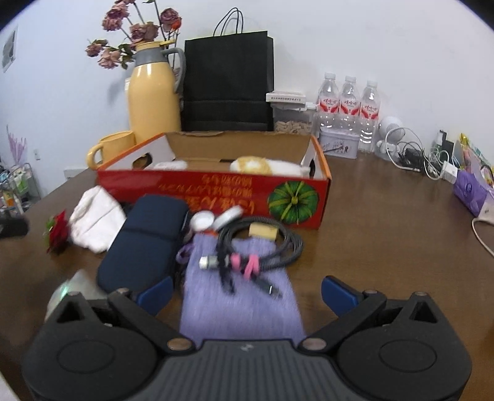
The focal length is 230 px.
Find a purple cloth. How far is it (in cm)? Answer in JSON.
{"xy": [243, 305], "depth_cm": 18.1}
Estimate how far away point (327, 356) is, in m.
0.05
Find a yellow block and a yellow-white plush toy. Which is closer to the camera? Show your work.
Yellow block: at (261, 231), depth ≈ 26.0 cm
Yellow-white plush toy: at (261, 165), depth ≈ 31.4 cm
Comparison: 26.0 < 31.4
Closer to the camera: yellow block
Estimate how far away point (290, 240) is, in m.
0.24
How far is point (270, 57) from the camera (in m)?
0.50
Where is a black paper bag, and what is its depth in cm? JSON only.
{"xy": [228, 83], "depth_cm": 54.6}
